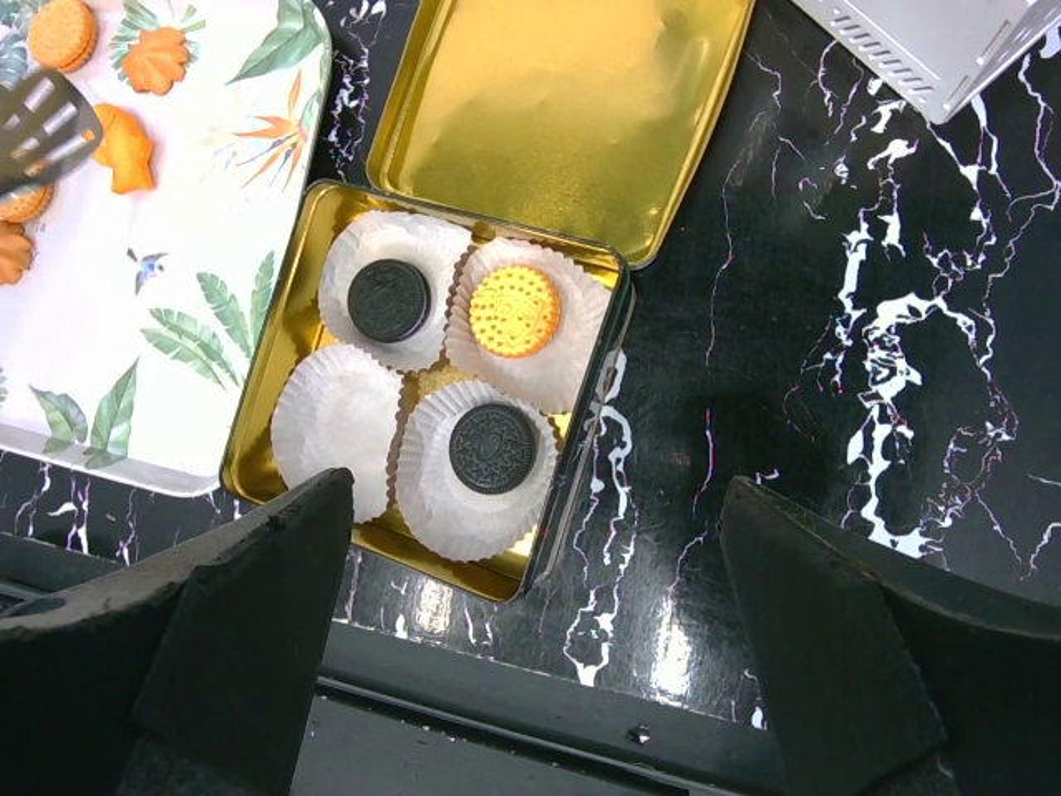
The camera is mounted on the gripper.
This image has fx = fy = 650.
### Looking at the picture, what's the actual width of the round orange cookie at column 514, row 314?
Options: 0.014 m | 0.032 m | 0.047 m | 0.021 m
0.047 m

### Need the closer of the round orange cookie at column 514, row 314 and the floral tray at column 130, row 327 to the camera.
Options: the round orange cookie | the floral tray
the round orange cookie

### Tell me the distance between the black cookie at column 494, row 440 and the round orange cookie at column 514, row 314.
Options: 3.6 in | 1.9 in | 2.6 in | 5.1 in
2.6 in

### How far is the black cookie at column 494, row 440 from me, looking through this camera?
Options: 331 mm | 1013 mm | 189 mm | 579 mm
331 mm

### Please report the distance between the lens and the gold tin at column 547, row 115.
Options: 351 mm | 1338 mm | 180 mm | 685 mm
351 mm

